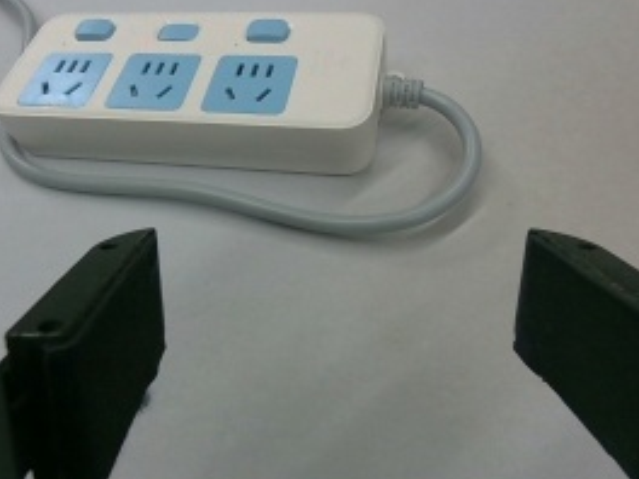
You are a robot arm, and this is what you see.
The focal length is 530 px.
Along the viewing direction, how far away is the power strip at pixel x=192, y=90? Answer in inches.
approx. 8.3 in
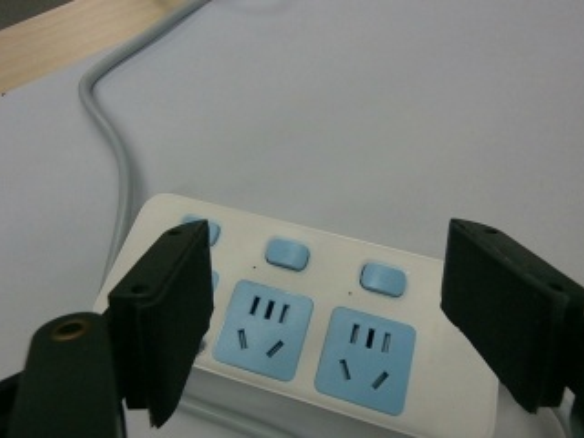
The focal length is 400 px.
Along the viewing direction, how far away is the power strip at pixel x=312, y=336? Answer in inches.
approx. 6.3 in
